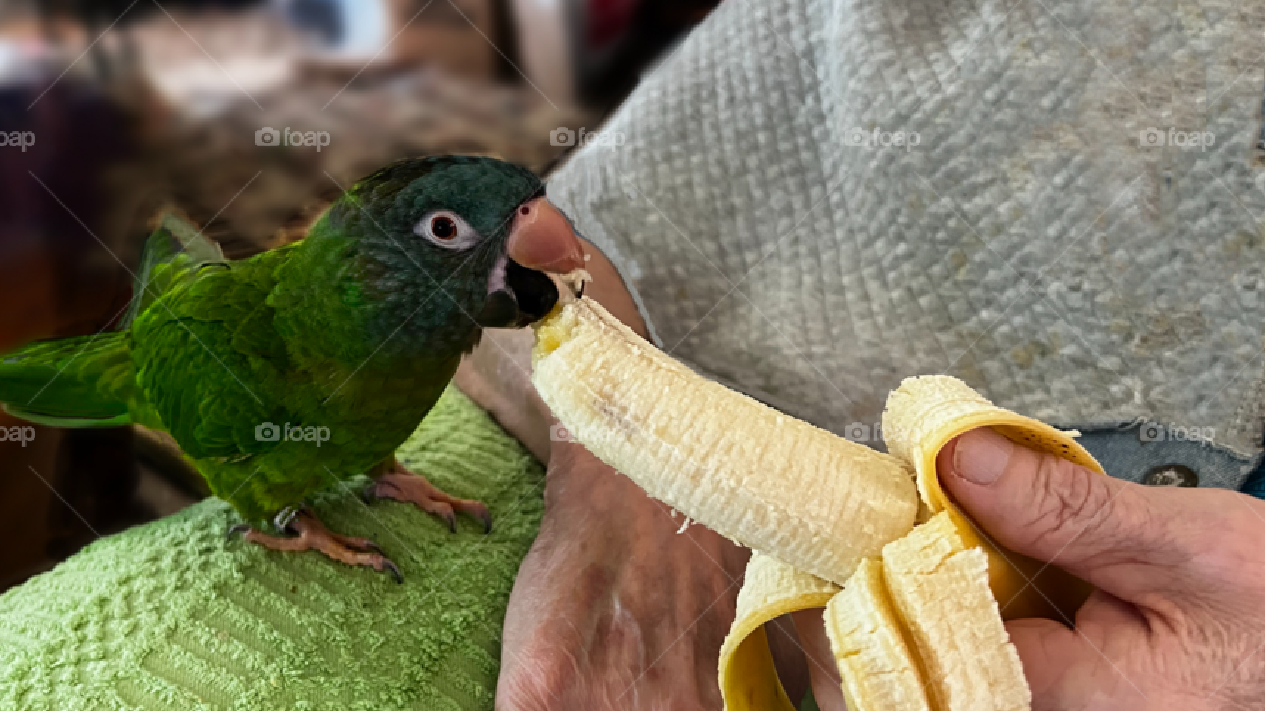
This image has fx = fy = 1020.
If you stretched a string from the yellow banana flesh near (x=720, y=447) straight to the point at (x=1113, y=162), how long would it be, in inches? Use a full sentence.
The distance from the yellow banana flesh near (x=720, y=447) to the point at (x=1113, y=162) is 7.5 inches.
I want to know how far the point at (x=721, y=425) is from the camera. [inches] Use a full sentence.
The distance between the camera and the point at (x=721, y=425) comes out to 9.4 inches.
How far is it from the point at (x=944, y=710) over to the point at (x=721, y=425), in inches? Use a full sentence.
Taking depth into account, the point at (x=944, y=710) and the point at (x=721, y=425) are 3.1 inches apart.
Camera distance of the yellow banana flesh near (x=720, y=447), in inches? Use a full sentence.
The yellow banana flesh near (x=720, y=447) lies at roughly 9.3 inches from the camera.
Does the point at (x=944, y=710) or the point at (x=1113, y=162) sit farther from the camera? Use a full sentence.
Ranking the point at (x=944, y=710) and the point at (x=1113, y=162) by depth, the farther comes out as the point at (x=1113, y=162).
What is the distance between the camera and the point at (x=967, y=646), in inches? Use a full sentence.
From the lens, the point at (x=967, y=646) is about 8.6 inches away.
